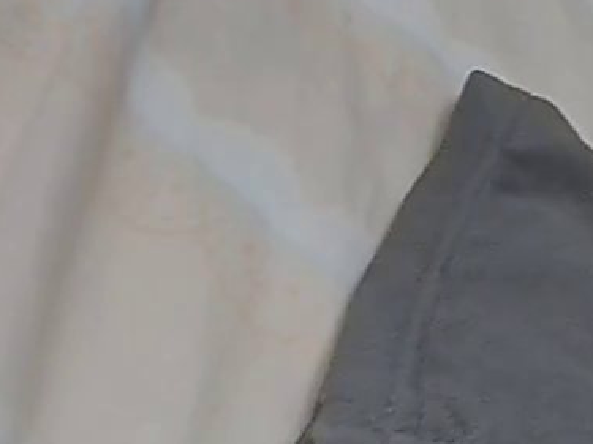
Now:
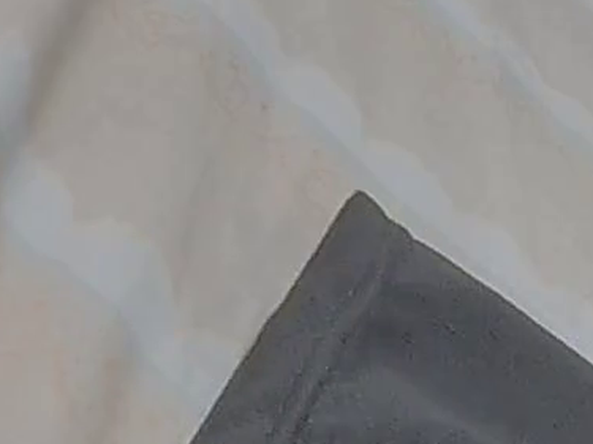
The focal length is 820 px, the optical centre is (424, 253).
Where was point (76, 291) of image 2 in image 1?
[212, 175]
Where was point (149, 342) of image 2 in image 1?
[281, 220]
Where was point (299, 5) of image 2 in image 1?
out of view
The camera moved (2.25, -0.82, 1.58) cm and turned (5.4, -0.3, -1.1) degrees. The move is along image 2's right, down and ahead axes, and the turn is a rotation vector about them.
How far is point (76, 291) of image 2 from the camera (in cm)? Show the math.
Match in image 1: (212, 175)
Lens distortion: too large to triangulate
Estimated depth ≈ 14.1 cm
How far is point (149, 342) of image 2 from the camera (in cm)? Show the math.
Match in image 1: (281, 220)
Lens distortion: too large to triangulate
Estimated depth ≈ 14.4 cm
